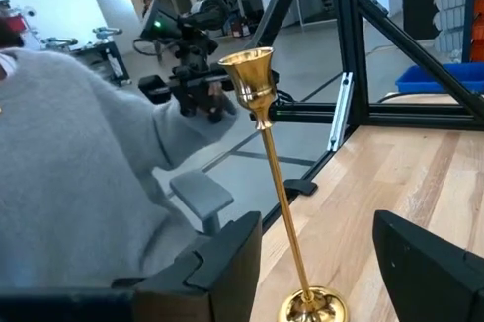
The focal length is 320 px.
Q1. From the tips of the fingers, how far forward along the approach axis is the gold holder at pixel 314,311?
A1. 12.9 centimetres.

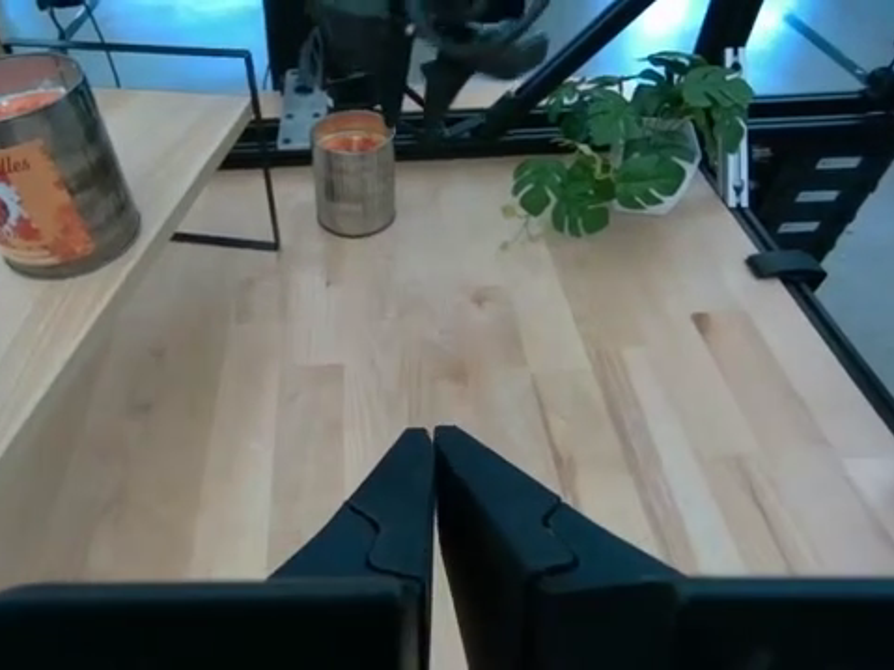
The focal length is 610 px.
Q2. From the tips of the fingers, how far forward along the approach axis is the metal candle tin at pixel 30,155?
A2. 19.2 centimetres.

